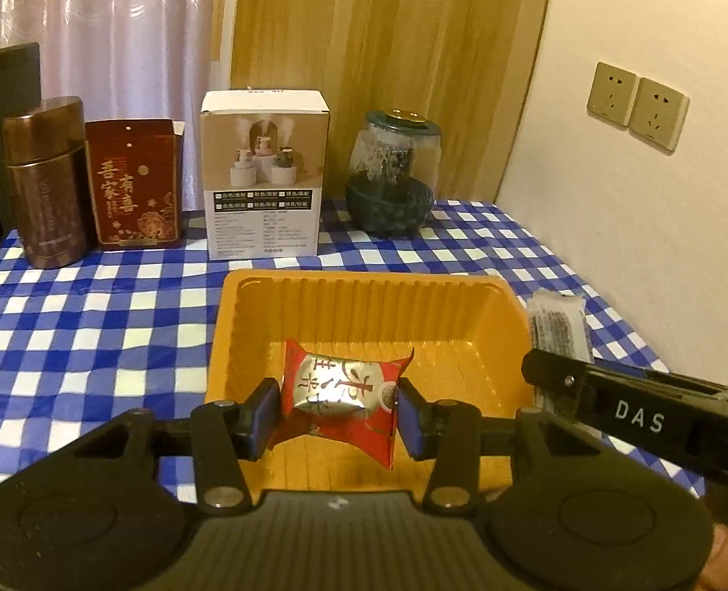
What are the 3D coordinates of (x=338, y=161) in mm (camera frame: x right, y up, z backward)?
(-37, 202, -557)

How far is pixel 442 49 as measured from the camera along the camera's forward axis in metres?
0.496

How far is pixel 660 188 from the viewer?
0.400 m

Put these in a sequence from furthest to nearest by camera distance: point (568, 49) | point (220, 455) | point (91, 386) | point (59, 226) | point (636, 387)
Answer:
point (568, 49) > point (59, 226) > point (91, 386) > point (636, 387) > point (220, 455)

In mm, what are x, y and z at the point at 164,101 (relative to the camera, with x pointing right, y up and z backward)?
(-665, 662, -1064)

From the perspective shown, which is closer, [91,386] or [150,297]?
[91,386]

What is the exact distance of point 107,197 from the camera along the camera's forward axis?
14.34 inches

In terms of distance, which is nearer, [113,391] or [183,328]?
[113,391]

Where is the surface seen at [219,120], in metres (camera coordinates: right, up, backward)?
(-0.142, 0.175, -0.337)

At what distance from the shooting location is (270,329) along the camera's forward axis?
345 millimetres

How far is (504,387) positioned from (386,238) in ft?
0.901

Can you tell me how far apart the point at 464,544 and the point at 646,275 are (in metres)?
0.558

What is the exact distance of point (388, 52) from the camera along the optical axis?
47.5cm

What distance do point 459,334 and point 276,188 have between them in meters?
0.249

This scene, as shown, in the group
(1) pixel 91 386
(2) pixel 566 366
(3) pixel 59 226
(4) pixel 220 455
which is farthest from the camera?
(3) pixel 59 226

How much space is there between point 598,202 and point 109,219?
2.240 ft

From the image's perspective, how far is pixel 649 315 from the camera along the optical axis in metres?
0.442

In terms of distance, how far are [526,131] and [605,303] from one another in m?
0.338

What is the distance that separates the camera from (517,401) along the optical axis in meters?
0.317

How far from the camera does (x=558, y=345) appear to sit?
0.189 m

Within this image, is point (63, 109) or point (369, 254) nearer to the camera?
point (63, 109)

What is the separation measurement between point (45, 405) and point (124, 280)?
0.181 meters

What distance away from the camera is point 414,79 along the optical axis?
51.6cm
